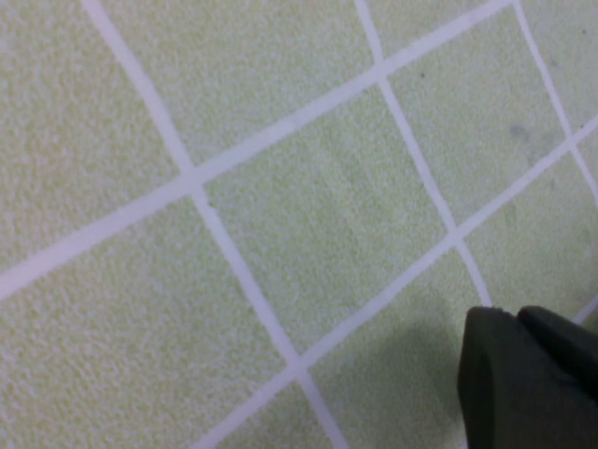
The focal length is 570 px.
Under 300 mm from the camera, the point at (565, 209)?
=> Yep
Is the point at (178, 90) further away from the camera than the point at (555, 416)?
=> Yep
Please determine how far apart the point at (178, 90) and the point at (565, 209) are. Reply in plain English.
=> The distance is about 101 mm.
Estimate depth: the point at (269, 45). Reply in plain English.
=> Roughly 105 mm from the viewpoint.
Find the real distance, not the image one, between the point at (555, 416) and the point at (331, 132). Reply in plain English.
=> About 63 mm, straight-line.
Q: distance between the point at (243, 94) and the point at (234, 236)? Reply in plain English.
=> Just about 26 mm.
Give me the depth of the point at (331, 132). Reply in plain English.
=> Looks like 111 mm.
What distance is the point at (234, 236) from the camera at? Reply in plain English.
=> It's 100 mm away.
